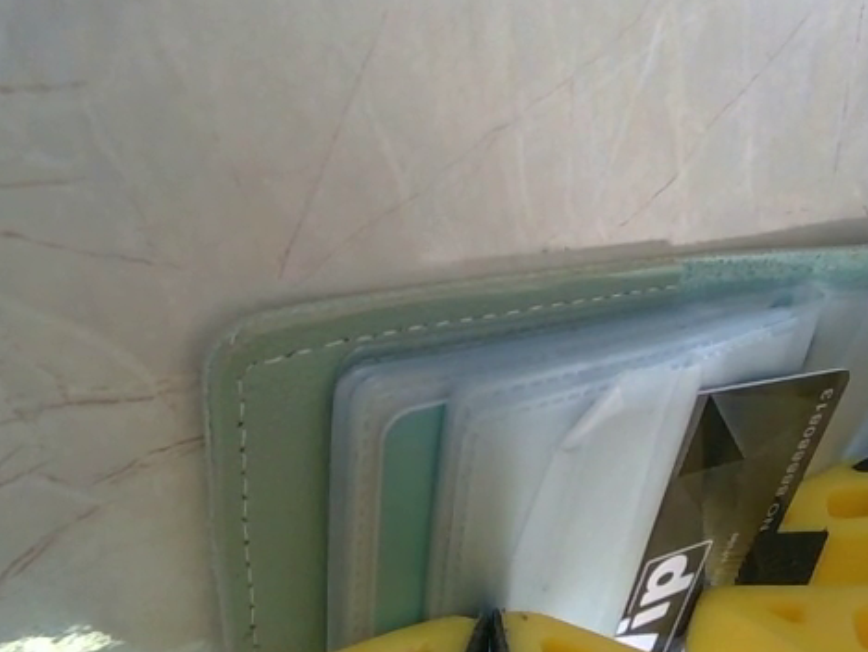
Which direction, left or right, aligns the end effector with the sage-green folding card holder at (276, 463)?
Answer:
Left.
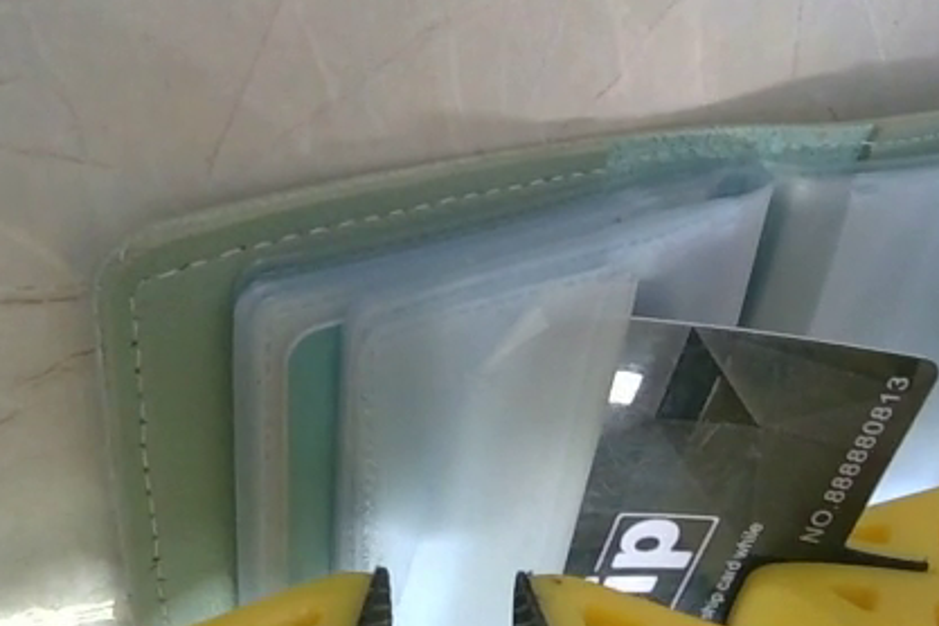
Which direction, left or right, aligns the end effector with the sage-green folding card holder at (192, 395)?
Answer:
Left.
